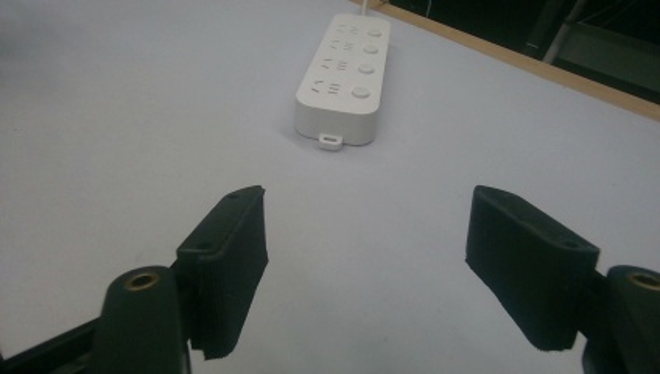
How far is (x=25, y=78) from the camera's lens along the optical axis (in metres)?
0.307

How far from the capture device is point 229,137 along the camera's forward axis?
27.4cm

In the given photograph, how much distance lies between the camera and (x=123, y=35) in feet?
1.263

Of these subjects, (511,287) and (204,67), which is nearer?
(511,287)

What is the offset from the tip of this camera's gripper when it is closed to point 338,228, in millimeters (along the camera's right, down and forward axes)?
(-3, 20, 108)

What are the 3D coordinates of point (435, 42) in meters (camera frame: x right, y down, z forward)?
(0.137, -0.186, 0.437)

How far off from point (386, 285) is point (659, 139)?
0.335 meters

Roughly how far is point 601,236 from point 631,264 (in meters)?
0.023

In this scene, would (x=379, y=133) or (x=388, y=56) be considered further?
(x=388, y=56)

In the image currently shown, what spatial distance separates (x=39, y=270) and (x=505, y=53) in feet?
1.824

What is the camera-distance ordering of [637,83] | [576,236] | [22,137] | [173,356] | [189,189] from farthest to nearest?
[637,83] > [22,137] > [189,189] > [576,236] > [173,356]

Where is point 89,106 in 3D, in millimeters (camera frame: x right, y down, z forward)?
(-205, -68, 287)

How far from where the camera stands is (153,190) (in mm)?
229

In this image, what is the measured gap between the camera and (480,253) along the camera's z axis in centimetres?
9.3

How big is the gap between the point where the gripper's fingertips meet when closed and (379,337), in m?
0.095

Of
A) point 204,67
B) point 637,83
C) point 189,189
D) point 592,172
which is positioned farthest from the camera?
point 637,83

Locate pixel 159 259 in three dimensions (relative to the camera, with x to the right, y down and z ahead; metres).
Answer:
(-0.098, 0.042, 0.193)

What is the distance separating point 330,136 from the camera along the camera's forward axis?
272mm

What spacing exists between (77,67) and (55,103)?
0.210ft

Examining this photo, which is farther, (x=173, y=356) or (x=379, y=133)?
(x=379, y=133)

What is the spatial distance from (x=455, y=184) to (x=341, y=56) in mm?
160

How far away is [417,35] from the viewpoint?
45.1 cm

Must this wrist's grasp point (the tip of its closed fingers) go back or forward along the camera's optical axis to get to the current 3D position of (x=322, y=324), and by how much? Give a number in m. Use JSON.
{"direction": "forward", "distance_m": 0.064}

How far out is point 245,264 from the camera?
8.1 cm

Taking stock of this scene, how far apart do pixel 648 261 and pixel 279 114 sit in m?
0.291

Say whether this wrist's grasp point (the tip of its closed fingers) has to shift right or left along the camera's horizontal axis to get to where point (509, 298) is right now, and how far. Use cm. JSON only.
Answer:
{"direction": "right", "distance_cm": 3.5}

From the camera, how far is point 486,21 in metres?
1.633
